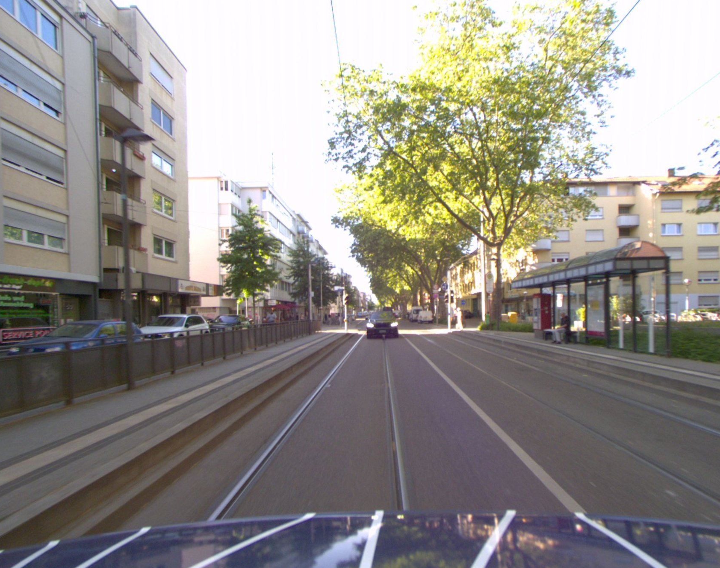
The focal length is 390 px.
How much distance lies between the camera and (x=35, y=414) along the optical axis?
5.29 m

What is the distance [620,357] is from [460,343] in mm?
9412

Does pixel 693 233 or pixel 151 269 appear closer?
pixel 151 269

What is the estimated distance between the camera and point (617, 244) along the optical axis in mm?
45063

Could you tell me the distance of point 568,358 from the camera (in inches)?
406

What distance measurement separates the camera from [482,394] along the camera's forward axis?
7515mm

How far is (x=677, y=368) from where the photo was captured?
835cm

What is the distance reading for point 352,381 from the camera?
30.9 ft

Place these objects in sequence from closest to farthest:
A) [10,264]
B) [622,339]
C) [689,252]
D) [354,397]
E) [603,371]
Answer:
[354,397]
[603,371]
[622,339]
[10,264]
[689,252]

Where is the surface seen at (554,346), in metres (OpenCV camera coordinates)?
(7.13, 2.31, 13.73)

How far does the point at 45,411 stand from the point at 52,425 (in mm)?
289

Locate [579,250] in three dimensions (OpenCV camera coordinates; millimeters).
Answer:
(26145, -3950, 45289)

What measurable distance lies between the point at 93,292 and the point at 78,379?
1550 cm

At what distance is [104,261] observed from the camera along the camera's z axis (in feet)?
65.6

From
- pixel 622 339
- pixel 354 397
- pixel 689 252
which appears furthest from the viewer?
pixel 689 252

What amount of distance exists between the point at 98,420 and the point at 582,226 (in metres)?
50.8

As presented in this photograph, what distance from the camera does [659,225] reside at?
4226 cm

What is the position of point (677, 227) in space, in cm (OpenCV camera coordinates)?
(3546, -622, 4221)

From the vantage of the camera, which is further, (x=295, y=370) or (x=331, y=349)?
(x=331, y=349)

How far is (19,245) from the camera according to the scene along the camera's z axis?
1558cm

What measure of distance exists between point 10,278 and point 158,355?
11.0 m

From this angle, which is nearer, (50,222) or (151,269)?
(50,222)

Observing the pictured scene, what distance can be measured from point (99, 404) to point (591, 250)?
5047cm
